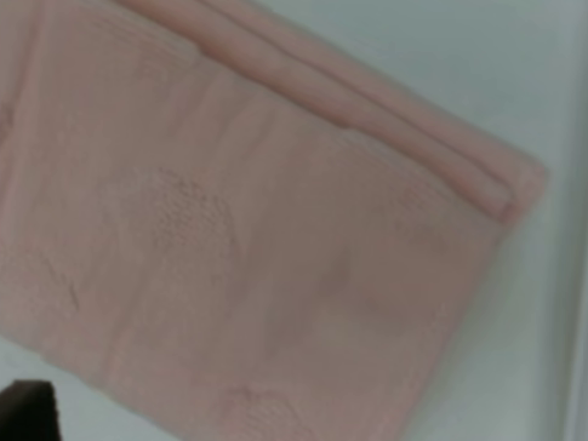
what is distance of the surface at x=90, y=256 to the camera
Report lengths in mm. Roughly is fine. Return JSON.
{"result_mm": 232}
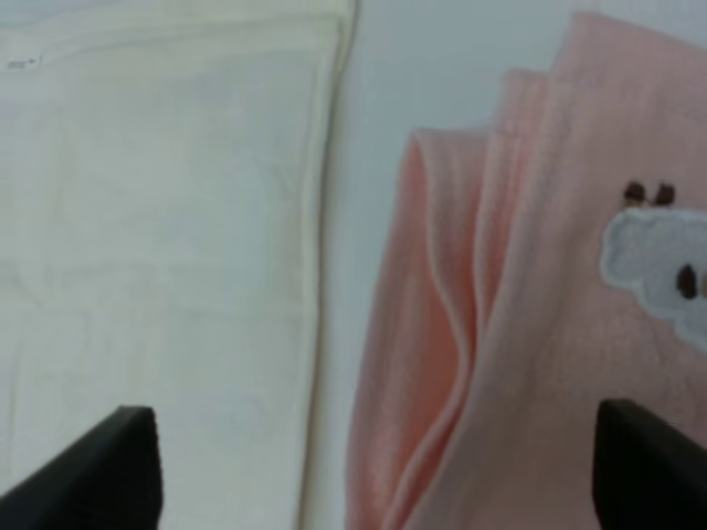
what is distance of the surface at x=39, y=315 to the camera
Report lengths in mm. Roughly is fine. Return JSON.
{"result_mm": 315}
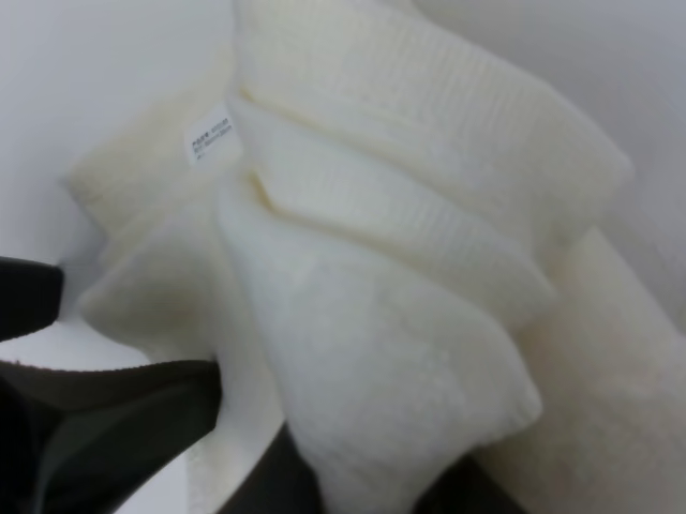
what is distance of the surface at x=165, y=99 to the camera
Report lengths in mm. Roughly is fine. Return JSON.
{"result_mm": 199}
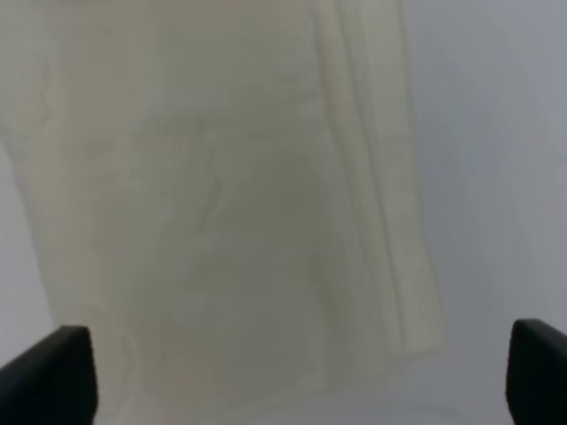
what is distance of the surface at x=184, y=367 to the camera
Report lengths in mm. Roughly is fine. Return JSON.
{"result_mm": 210}
